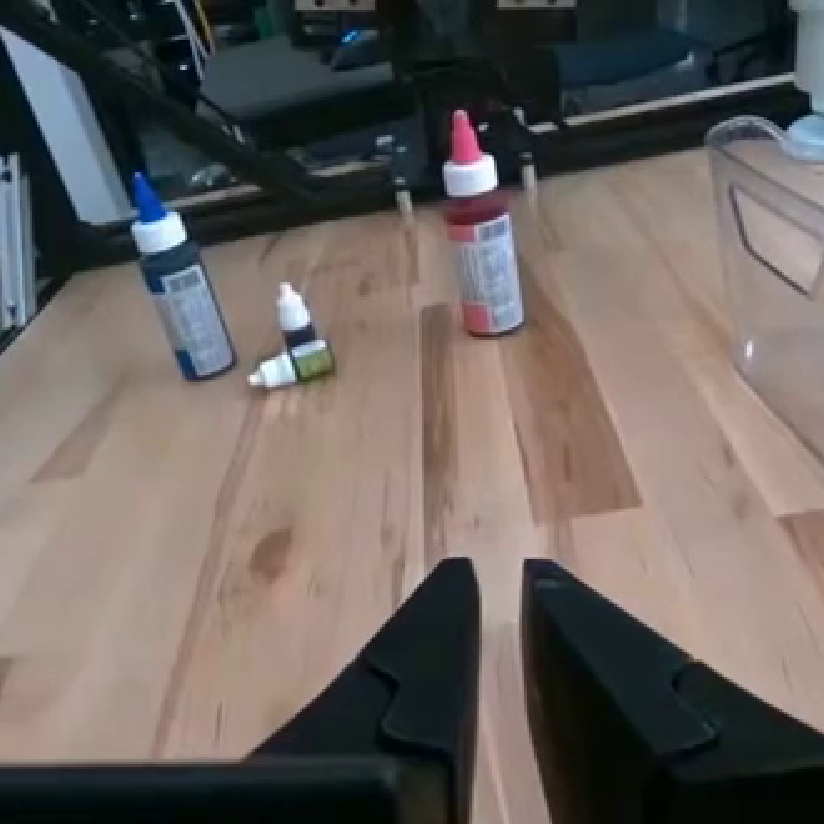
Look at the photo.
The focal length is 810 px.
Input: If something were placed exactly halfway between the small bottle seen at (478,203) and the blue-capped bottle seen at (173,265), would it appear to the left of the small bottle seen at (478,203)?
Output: yes
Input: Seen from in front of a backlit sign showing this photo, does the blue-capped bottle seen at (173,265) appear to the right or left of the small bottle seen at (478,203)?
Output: left
